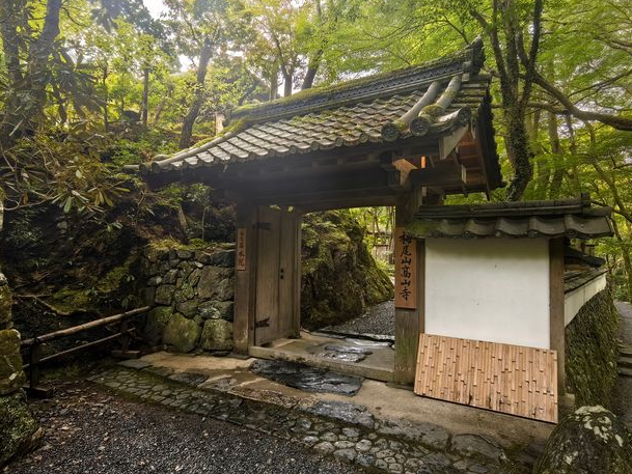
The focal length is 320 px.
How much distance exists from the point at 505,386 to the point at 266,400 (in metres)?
3.08

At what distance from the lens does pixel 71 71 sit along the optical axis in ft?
14.3

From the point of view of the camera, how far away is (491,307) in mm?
4379

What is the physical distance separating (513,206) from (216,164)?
4213mm

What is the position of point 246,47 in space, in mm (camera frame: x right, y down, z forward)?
(-2606, -7087, 12131)

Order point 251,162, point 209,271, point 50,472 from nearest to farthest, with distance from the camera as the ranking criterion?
point 50,472
point 251,162
point 209,271

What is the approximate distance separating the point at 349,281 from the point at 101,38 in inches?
392

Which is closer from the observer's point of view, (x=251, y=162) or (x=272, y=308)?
(x=251, y=162)

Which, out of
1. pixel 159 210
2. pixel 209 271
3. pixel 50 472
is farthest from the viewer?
pixel 159 210

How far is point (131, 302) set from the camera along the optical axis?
6717 mm

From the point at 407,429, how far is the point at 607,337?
11434 millimetres

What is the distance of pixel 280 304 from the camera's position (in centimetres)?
732

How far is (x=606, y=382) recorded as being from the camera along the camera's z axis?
8305mm

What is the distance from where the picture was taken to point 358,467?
3.06 meters

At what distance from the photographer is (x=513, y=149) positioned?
7.18 metres

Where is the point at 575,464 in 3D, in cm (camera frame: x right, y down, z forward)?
(209, 184, 264)

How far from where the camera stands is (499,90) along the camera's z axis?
9.06 m

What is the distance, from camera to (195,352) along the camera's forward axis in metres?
6.40

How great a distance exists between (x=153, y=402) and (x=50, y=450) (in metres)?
1.20

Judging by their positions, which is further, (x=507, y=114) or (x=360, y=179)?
(x=507, y=114)

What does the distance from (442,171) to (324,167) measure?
5.80 feet

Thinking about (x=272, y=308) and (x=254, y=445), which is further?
(x=272, y=308)

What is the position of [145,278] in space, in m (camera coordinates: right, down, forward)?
(-3.69, 0.90, 6.98)
